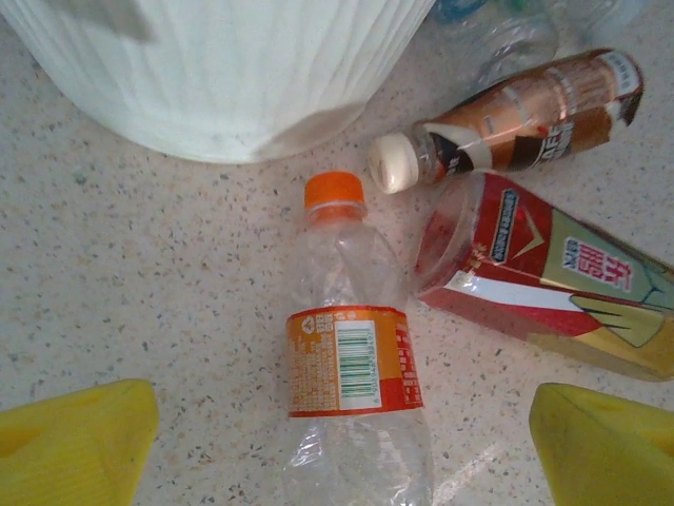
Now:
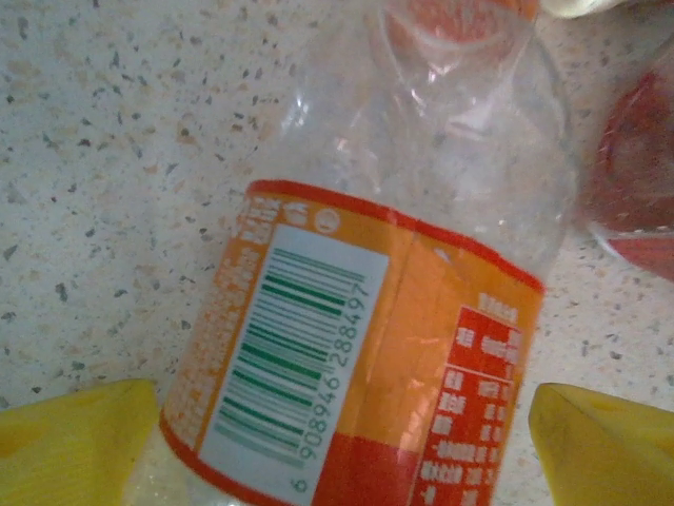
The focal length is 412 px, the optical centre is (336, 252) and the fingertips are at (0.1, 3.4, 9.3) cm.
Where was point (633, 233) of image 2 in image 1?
[426, 291]
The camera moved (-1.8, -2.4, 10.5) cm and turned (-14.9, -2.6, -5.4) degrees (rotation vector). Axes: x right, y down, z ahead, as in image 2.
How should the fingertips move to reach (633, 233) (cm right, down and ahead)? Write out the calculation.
In image 1: (426, 291)
Lens distortion: small
With the camera's turn undone = (426, 291) rotated by (14.9, 2.6, 5.4) degrees = (448, 193)
Disparity in x = 448 − 633 = -185 px
Pixels from centre = 448 − 336 = 112 px
Depth = (focal length × move right − pixels from centre × move ahead) ÷ disparity = (412 × (-1.8) − 112 × 10.5) ÷ (-185) = (-741.6 − 1176) ÷ (-185) = -1917.6 ÷ (-185) = 10.4 cm
Right of the camera = (x − centre x) × depth ÷ focal length = (633 − 336) × 10.4 ÷ 412 = 7.5 cm
Down from the camera = (y − centre y) × depth ÷ focal length = (233 − 252) × 10.4 ÷ 412 = -0.5 cm
Offset = (right, down, depth) − fingertips = (7.5, -0.5, 10.4) − (0.1, 3.4, 9.3) = (7.4, -3.9, 1.1) cm
Would the fingertips close on that exact spot? no
